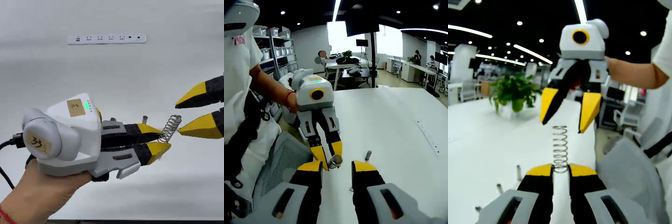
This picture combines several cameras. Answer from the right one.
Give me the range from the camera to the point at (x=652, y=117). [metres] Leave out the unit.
1.75
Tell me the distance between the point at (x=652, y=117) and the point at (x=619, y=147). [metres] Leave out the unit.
2.29
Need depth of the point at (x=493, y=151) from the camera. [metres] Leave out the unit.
0.34
